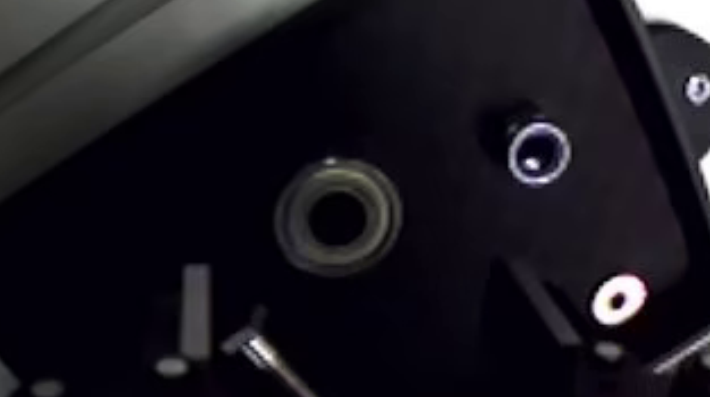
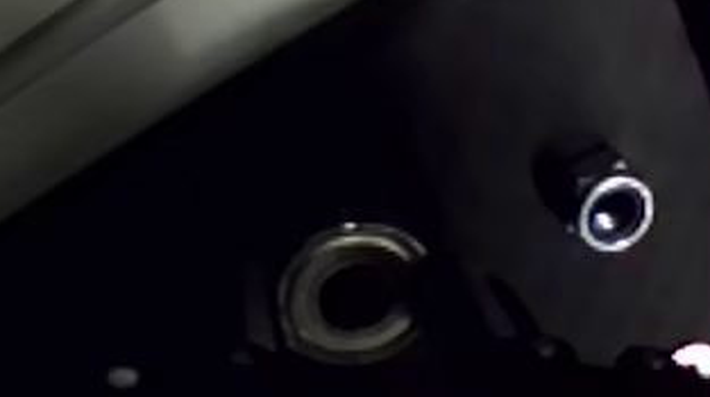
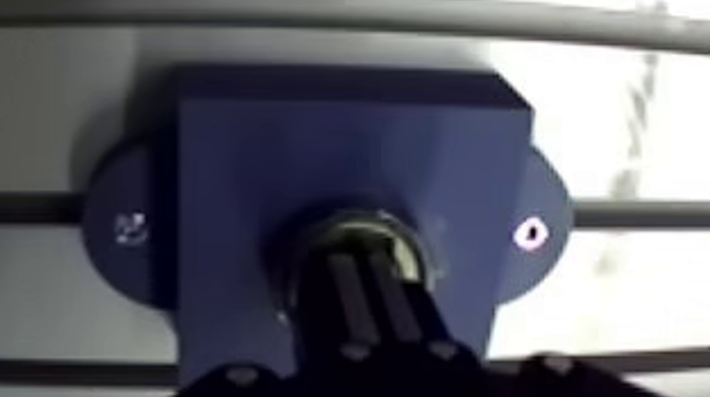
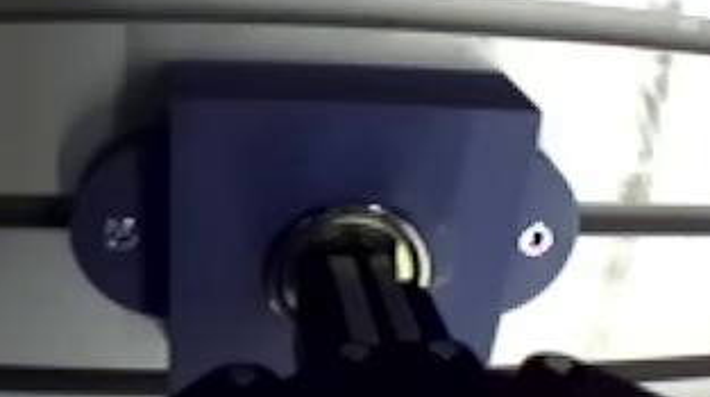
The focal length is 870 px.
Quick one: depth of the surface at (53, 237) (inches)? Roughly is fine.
8 inches
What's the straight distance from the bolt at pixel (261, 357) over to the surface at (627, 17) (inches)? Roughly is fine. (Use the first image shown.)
5 inches
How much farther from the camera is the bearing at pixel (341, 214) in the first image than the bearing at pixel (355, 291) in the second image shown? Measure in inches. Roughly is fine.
2 inches
